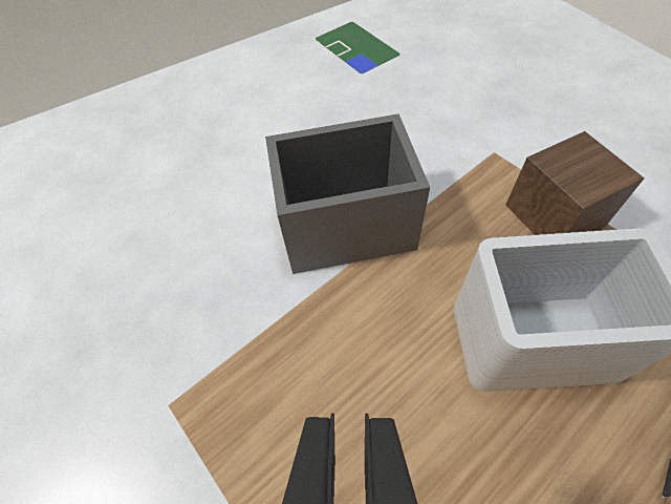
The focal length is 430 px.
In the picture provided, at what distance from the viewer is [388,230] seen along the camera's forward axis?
0.954 feet

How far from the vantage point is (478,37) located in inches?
18.36

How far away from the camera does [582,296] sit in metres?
0.285

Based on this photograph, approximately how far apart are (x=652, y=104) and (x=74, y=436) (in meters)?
0.533

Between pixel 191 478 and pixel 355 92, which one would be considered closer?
pixel 191 478

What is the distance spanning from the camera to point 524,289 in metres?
0.272

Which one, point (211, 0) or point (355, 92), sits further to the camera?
point (211, 0)

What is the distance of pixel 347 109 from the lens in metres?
0.411

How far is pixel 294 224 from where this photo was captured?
0.265 meters

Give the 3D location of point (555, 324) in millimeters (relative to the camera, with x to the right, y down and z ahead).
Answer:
(144, 48, 279)

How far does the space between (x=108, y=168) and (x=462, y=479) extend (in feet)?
1.216

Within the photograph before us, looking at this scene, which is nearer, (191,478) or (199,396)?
(191,478)

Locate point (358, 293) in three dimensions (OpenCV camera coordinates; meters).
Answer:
(0.016, 0.029, 0.302)

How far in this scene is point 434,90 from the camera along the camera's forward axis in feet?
1.379

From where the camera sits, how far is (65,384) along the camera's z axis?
0.277 metres

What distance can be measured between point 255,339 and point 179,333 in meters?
0.053

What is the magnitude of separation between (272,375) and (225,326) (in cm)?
4.9
